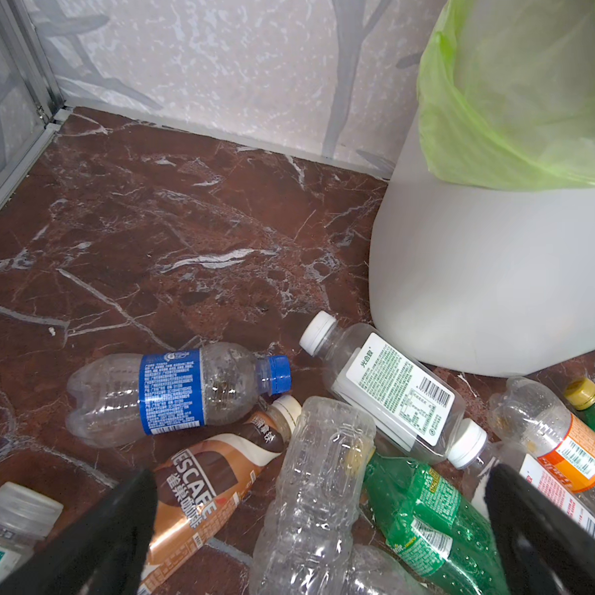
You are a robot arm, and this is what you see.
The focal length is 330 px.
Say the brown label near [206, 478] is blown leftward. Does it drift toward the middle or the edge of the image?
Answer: the edge
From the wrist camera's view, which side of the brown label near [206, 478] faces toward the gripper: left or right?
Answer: right
